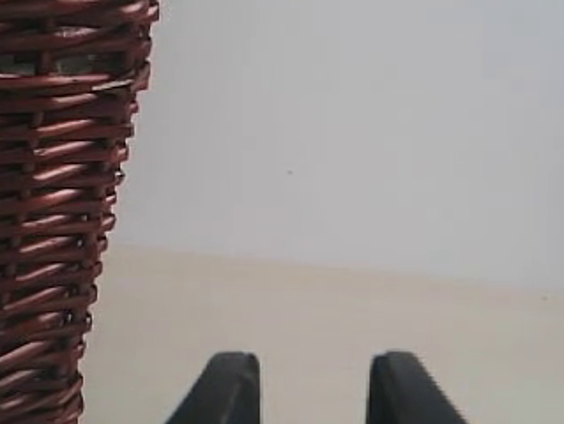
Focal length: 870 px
Operator: how much farther is the spot at (250, 287) compared to the spot at (103, 29)
Give it in centimetres. Round it.
Robot: approximately 29 cm
Operator: Compare the spot at (38, 115) with the spot at (170, 202): which one is closer to the camera?
Robot: the spot at (38, 115)
Operator: Identify whichever of the spot at (335, 242) and the spot at (50, 151) lies farther from the camera.
Robot: the spot at (335, 242)
Operator: does the spot at (534, 7) sit further than 90 cm away from the lens
True or false?
Robot: false
